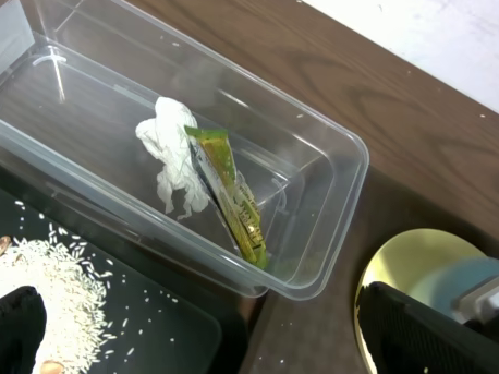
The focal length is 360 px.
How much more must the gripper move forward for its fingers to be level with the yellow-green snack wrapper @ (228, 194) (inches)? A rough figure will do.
It's 8 in.

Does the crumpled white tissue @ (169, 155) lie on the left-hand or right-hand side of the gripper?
Going by the photo, left.

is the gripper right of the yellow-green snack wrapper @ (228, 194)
No.

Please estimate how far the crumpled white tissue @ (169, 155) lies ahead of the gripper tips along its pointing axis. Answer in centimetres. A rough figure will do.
Estimated 21 cm.

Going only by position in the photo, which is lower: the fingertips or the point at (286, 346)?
In the photo, the point at (286, 346) appears lower than the fingertips.

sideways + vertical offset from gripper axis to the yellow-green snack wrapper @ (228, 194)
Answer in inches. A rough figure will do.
The gripper should go 1 in right and 3 in down.

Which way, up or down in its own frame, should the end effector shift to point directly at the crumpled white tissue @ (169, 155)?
To aim directly at the crumpled white tissue @ (169, 155), the end effector must shift, in its own frame, down.

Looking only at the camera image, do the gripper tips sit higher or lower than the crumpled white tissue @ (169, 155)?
The gripper tips are lower in the camera image.

